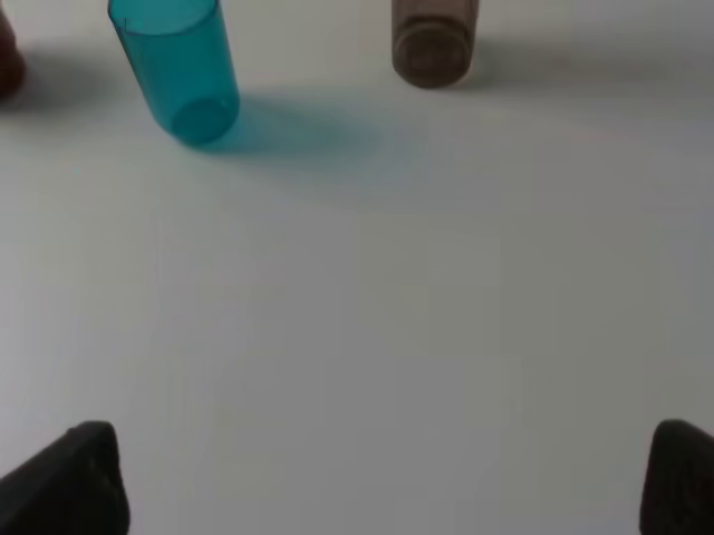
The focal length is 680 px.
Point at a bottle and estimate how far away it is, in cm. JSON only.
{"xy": [432, 30], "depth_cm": 40.2}
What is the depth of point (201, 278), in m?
0.364
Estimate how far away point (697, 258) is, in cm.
37.0
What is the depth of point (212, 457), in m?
0.314
